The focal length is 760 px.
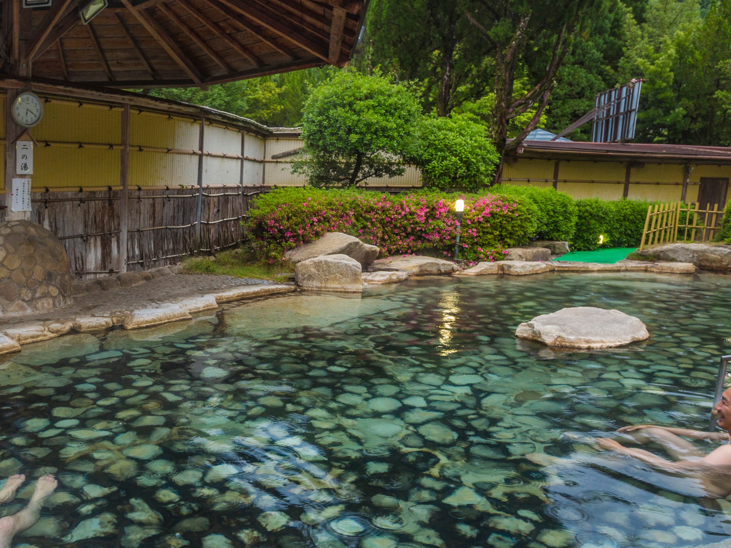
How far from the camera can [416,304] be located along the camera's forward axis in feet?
36.6

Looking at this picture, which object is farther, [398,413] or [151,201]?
[151,201]

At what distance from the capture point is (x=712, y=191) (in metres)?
26.6

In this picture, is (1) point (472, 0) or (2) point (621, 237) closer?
(1) point (472, 0)

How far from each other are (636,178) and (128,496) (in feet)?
80.1

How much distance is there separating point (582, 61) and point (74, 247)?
27.7 meters

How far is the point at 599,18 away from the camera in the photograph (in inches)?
1230

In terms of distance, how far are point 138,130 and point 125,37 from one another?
142 cm

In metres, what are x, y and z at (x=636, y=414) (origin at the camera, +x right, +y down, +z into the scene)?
(2.18, 1.17, 6.42)

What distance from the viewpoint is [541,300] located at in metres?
12.1

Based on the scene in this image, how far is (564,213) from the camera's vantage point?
67.0 ft

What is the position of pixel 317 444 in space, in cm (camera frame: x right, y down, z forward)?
(-34, 121, 527)

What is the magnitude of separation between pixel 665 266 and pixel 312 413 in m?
12.6

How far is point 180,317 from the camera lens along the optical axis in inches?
356

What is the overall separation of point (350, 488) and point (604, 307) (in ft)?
27.1

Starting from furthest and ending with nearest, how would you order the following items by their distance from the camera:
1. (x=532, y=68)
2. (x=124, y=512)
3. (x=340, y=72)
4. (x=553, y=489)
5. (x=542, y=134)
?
(x=542, y=134) → (x=532, y=68) → (x=340, y=72) → (x=553, y=489) → (x=124, y=512)

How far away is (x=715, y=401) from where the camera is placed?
246 inches

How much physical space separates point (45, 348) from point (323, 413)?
10.4ft

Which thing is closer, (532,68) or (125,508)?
(125,508)

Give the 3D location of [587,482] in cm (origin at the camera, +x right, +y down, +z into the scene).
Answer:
(141, 135, 496)

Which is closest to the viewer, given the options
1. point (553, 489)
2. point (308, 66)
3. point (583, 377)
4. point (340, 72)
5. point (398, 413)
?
point (553, 489)

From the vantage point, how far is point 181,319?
9.02m

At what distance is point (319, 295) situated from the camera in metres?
11.6
